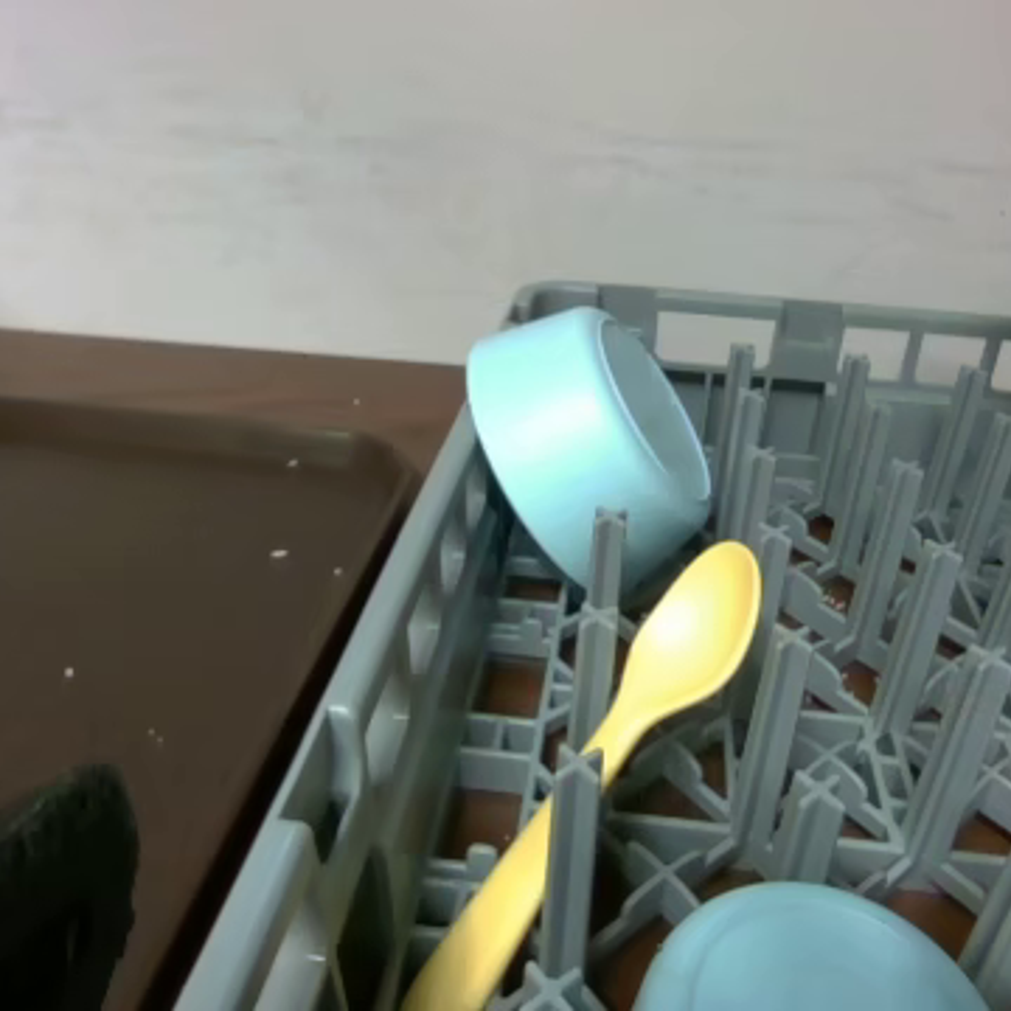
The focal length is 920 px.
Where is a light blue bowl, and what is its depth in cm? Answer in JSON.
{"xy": [588, 439], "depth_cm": 31.7}
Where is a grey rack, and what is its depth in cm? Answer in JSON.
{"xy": [894, 492], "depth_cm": 33.4}
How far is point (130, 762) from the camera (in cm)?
30.8
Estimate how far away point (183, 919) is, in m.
0.26
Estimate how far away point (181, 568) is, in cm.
40.5
